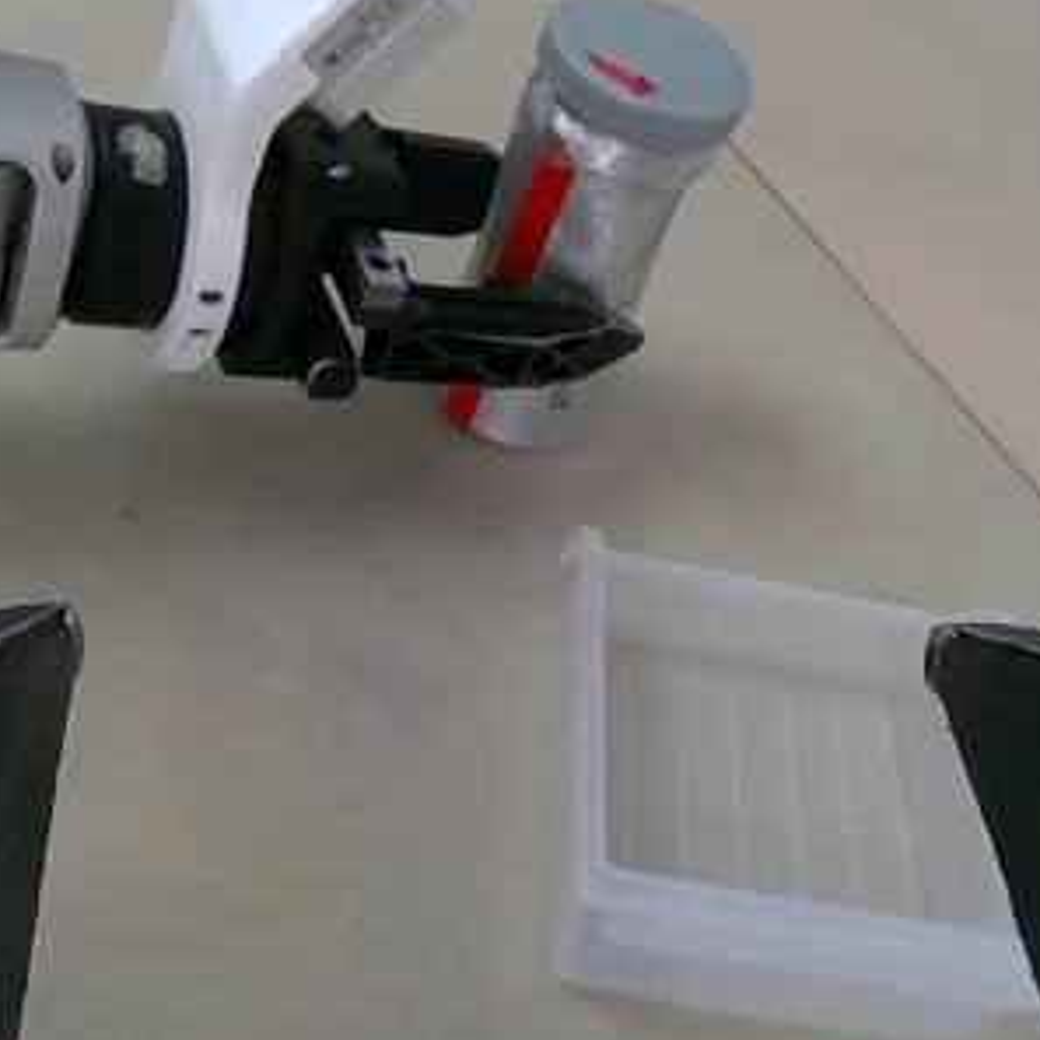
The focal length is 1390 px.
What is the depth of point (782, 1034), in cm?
28.5
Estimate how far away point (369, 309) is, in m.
0.30
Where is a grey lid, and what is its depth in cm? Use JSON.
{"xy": [625, 61], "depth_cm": 31.6}
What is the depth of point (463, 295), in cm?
32.1
